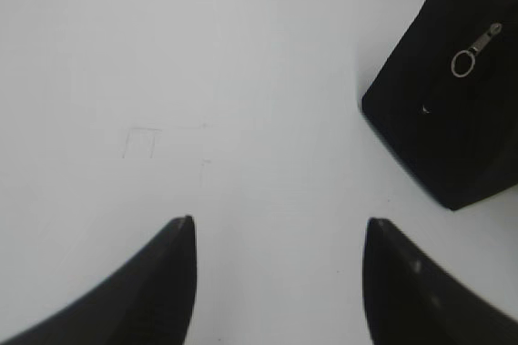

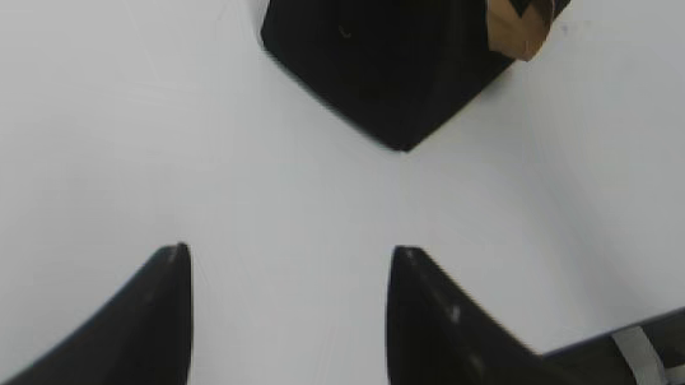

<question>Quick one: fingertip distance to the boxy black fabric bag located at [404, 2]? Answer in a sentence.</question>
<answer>The gap between the jaw tips and the boxy black fabric bag located at [404, 2] is about 0.252 metres.</answer>
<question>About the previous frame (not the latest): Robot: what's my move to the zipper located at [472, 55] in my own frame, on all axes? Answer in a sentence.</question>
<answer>My fingers reach the zipper located at [472, 55] once I move 0.144 metres to the right, 0.009 metres up and 0.232 metres forward.</answer>
